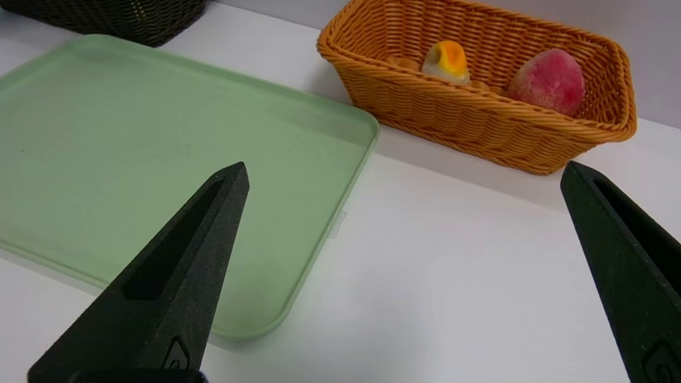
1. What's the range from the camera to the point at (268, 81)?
46.0 cm from the camera.
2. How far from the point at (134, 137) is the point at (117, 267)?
Estimated: 14.4 cm.
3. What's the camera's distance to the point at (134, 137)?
Its depth is about 40.4 cm.
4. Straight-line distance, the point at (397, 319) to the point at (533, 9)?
I'd say 38.5 cm.
